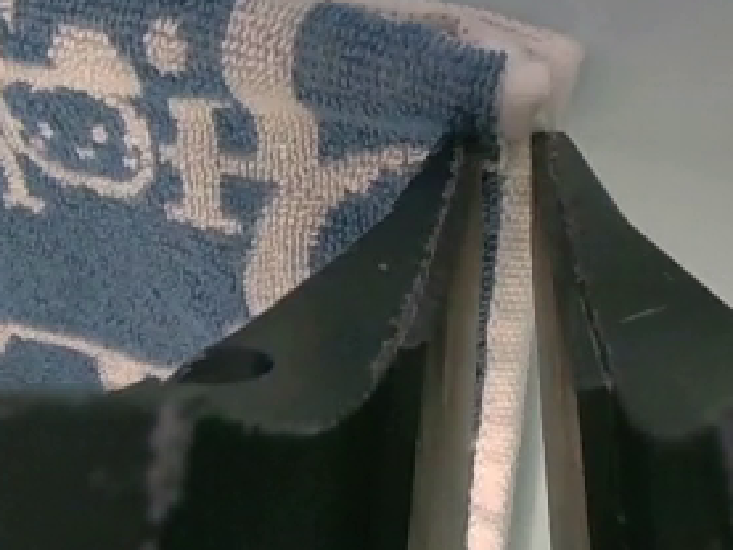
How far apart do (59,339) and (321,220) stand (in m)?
0.07

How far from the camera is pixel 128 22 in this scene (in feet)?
0.58

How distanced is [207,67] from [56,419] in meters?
0.14

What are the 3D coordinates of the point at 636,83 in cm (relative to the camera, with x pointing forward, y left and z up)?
(15.9, -4.3, 3.1)

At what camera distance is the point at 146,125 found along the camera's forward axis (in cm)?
18.2

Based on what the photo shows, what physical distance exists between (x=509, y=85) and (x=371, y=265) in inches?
2.41

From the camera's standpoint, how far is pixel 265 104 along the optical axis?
172 millimetres

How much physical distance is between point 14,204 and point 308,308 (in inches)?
4.95

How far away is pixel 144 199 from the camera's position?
0.19 m

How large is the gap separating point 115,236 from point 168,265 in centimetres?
1.2

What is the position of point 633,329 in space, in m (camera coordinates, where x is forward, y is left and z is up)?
(0.083, -0.022, -0.004)

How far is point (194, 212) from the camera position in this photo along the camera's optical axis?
0.614ft

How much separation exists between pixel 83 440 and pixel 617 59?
5.24 inches

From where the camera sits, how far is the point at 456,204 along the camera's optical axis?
0.407 ft

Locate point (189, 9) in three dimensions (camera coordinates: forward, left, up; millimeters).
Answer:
(173, 30, 46)

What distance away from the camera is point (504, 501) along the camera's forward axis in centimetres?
19.0

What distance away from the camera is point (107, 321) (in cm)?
21.0

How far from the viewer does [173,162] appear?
7.22 inches
